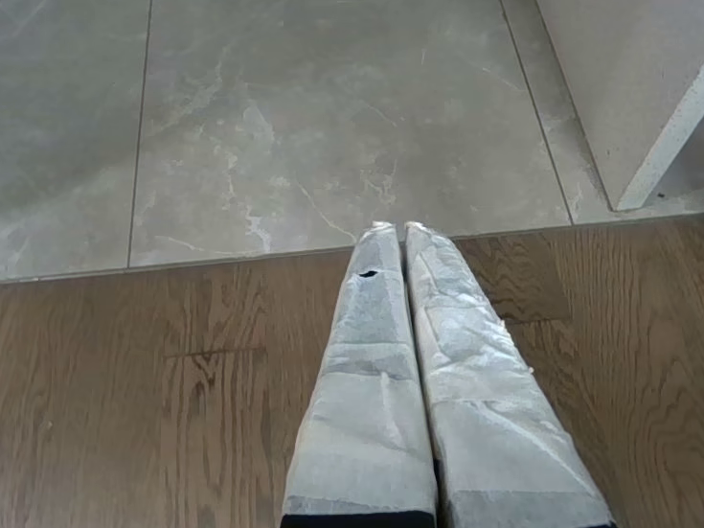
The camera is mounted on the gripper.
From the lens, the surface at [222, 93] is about 98.9cm away.
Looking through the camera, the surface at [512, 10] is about 108.0cm away.
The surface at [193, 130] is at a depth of 95.1cm.
